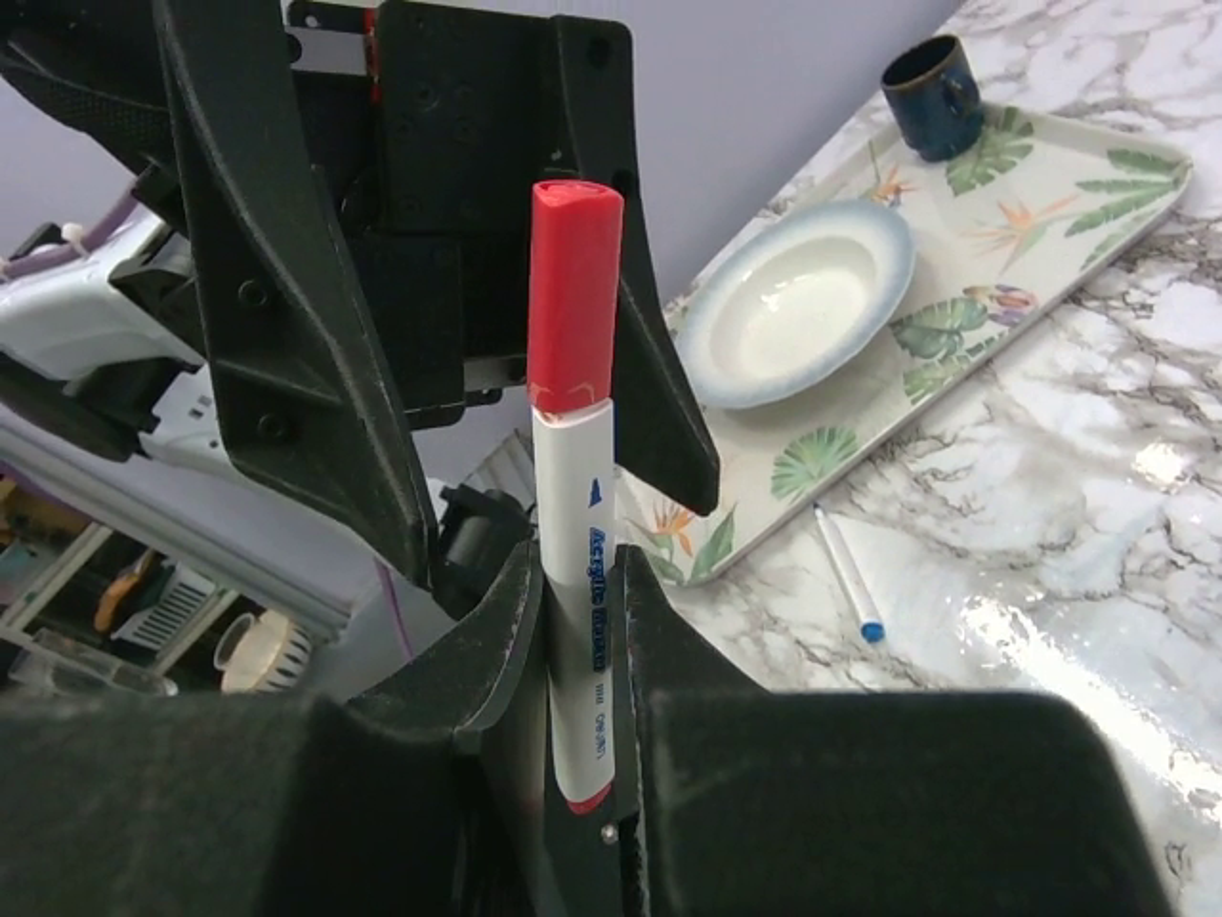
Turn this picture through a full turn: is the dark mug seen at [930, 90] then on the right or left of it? right
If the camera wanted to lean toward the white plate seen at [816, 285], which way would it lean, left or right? right
